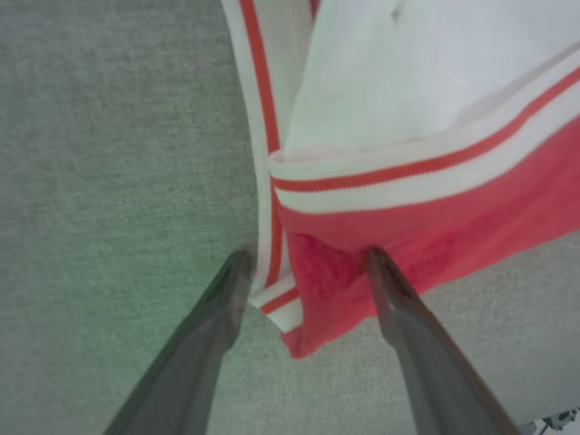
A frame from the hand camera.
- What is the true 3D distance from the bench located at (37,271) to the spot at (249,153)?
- Around 8.4 cm
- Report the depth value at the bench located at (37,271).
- Around 10.7 cm
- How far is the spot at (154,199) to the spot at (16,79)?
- Around 5.1 cm
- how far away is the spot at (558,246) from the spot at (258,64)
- Around 14.1 cm
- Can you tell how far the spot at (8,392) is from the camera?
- Around 12.4 cm
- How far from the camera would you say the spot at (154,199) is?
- Around 10.1 cm
